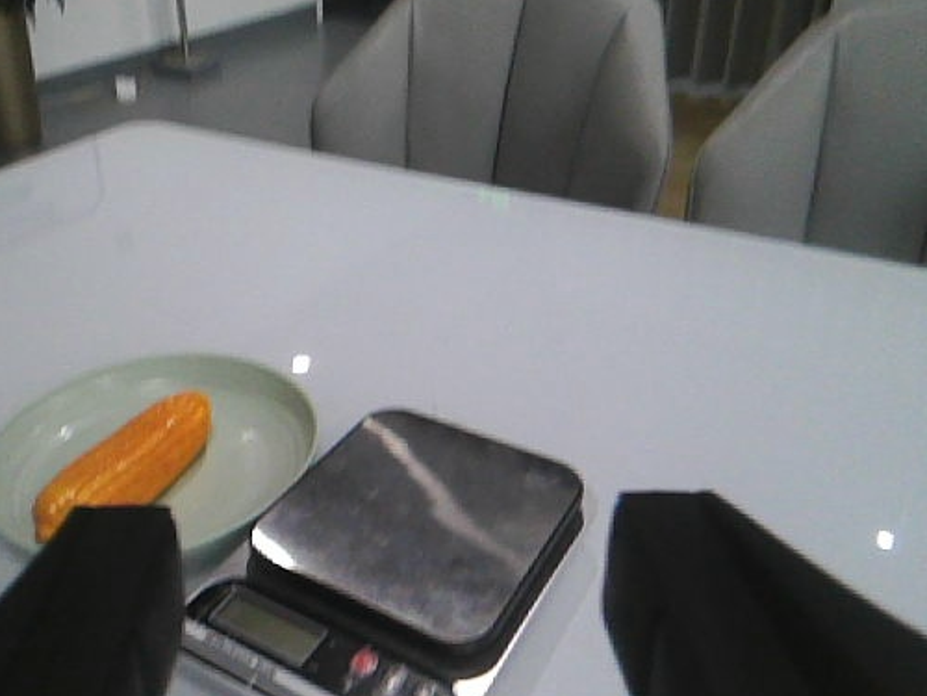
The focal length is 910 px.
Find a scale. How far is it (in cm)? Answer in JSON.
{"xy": [371, 609], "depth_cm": 41.2}
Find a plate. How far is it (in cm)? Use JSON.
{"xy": [260, 446], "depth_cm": 56.8}
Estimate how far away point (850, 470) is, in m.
0.55
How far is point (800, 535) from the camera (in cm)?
49.9
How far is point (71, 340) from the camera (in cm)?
71.2
